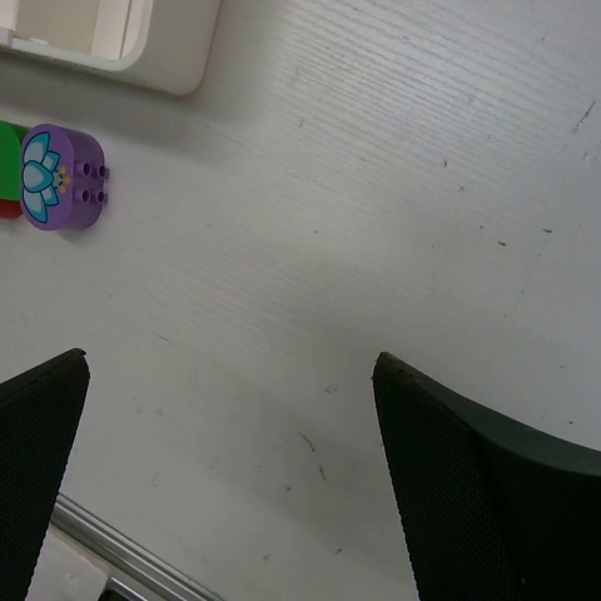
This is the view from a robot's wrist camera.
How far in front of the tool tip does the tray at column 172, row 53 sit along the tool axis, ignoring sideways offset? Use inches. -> 6 in
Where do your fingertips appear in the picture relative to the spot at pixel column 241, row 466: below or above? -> above
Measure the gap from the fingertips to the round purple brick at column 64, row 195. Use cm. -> 20 cm
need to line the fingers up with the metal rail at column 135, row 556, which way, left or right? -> left
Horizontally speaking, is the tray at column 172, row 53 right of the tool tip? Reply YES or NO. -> NO
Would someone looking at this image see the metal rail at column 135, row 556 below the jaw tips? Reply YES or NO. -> YES
